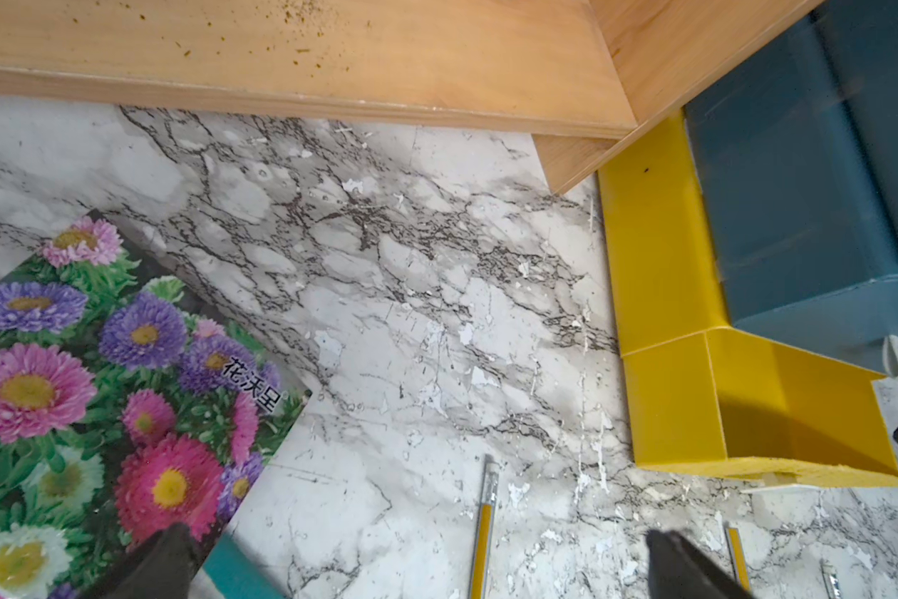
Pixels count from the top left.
does the tool need to go right to center on the flower seed packet @ (x=20, y=408)
(Y/N)
=> N
What distance along the pointing axis separates the jaws from the flower seed packet @ (x=20, y=408)? (in centimeters)
=> 6.0
